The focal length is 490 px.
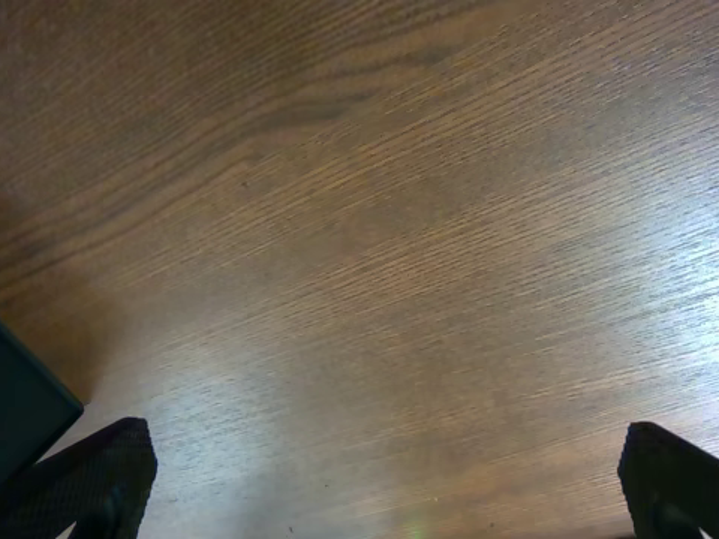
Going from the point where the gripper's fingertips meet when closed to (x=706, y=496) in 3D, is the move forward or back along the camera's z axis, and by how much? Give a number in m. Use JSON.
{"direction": "back", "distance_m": 0.027}

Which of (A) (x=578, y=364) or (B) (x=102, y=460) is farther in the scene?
(A) (x=578, y=364)

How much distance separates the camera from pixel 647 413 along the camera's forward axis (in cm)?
25.8

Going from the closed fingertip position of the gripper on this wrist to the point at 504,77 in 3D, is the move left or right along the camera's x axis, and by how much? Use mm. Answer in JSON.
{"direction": "right", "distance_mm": 55}

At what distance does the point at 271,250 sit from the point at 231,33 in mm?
103

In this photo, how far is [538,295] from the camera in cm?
23.9

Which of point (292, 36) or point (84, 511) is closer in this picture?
point (84, 511)

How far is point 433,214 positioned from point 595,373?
0.407 ft

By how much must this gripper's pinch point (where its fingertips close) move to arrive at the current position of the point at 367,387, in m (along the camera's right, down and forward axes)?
(0.000, 0.034, 0.191)

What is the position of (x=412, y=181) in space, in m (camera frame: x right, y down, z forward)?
(0.025, -0.041, 0.226)

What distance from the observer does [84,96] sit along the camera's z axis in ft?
0.783

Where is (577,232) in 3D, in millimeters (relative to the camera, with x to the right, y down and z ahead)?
(102, -17, 221)

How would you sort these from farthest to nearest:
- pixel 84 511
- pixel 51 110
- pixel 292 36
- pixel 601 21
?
1. pixel 51 110
2. pixel 292 36
3. pixel 601 21
4. pixel 84 511

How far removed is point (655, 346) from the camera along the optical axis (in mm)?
239

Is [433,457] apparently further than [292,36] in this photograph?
Yes

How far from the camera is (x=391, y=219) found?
236 mm

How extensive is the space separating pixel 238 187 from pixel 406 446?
0.605 feet

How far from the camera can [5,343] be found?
0.317 meters

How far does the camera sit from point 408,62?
203mm

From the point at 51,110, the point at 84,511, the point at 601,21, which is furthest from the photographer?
the point at 51,110

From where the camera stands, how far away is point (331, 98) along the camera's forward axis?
216 mm

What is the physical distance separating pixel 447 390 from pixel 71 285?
22.8 centimetres

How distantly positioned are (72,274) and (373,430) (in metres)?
0.200

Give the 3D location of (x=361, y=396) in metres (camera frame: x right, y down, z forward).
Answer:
(0.002, 0.075, 0.289)

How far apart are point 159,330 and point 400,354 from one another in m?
0.145

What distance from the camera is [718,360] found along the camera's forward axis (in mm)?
235

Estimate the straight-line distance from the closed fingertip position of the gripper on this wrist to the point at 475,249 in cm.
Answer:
15.5
